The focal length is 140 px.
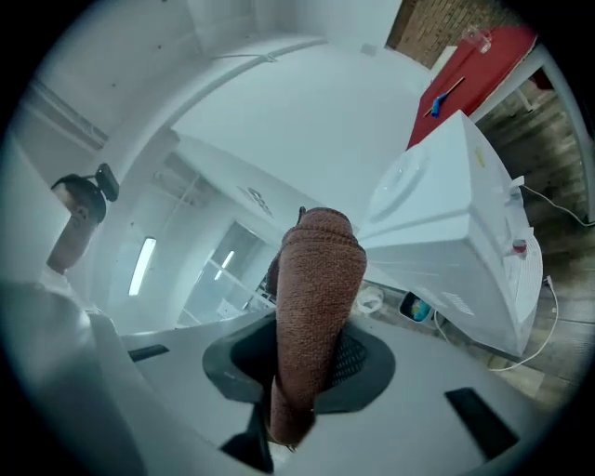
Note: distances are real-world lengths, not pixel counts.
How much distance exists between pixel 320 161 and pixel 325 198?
15.6 cm

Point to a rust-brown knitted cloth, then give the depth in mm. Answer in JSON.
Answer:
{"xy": [316, 279], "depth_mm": 70}

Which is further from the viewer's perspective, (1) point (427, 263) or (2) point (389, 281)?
(2) point (389, 281)

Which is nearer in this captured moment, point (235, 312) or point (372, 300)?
point (372, 300)

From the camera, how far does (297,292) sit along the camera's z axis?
2.80 inches

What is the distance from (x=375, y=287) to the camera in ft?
4.524

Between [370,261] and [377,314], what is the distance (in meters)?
1.201

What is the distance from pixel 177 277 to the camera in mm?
2259

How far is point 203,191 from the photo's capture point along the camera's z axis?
7.875 feet

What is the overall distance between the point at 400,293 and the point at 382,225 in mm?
1201

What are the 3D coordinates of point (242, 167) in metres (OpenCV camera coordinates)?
(-0.299, -0.367, 0.645)

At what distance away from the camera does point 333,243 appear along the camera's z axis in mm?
79

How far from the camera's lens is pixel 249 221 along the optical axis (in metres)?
2.449

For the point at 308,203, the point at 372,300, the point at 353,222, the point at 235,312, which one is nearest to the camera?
the point at 353,222

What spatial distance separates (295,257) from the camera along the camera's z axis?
3.05 inches

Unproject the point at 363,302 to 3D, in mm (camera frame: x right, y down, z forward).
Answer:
(701, 700, 1403)

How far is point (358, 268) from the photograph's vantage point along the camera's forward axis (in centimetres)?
7.9

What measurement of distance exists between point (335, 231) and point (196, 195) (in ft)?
10.350
